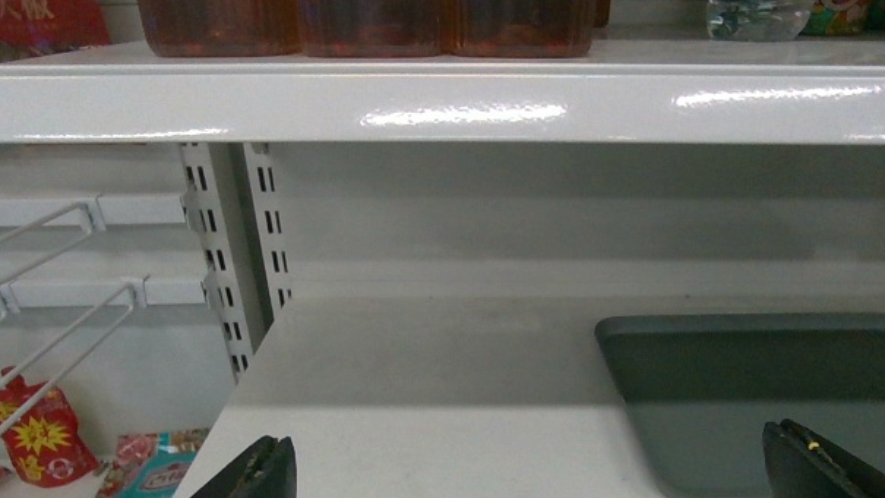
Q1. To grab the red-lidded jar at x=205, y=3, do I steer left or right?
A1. From what I can see, left.

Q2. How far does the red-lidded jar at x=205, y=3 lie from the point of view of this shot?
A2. 27.7 cm.

